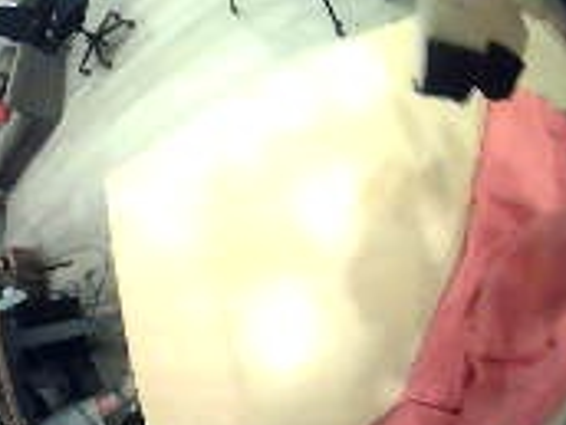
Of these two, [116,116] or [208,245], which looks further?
[116,116]

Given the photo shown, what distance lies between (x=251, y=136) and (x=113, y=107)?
175.7 cm

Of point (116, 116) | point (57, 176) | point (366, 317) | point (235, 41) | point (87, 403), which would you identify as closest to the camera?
point (366, 317)

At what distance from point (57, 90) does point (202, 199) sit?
9.163ft

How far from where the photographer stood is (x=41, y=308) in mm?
1067

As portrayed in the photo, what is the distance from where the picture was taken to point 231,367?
21.8cm

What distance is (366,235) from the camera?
20.3cm

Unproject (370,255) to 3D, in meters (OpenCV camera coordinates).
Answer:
(0.070, 0.033, 0.201)

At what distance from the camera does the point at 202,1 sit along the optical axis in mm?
1269

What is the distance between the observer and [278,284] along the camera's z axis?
0.217 metres

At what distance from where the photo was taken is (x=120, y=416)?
0.703m

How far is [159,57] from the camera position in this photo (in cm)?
130.9

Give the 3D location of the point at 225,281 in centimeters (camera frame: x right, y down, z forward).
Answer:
(-5.3, 6.8, 23.0)

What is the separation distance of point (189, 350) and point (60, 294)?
6.798ft

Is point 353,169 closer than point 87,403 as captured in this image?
Yes

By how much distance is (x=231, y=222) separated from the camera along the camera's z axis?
0.236 meters

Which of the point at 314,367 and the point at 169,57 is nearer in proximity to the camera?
the point at 314,367

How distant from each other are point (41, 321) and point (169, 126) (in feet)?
5.379

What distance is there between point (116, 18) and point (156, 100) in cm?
113.5

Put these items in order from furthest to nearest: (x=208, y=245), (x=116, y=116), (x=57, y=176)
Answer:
(x=57, y=176) → (x=116, y=116) → (x=208, y=245)

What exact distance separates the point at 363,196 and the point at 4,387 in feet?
3.500

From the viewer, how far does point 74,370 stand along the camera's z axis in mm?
1088

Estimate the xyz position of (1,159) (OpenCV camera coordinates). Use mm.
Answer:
(-2976, -668, 1468)
